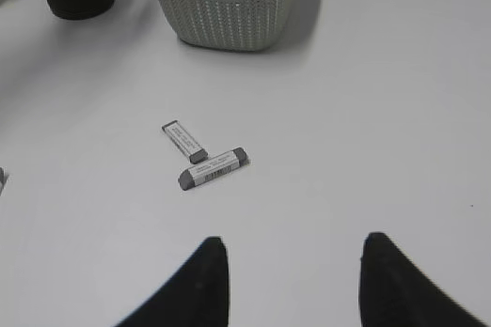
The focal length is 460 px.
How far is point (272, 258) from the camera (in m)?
0.370
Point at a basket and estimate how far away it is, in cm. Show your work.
Location: (246, 22)
Edge pixels: (162, 7), (290, 7)
Size in the image = 290 - 162 = 128 px
Physical size ~ 13.7 cm
Depth = focal length * physical size / size in the image = 460 * 13.7 / 128 = 49.2 cm
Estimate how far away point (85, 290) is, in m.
0.350
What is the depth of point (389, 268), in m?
0.097
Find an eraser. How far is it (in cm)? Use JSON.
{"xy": [175, 132], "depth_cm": 43.9}
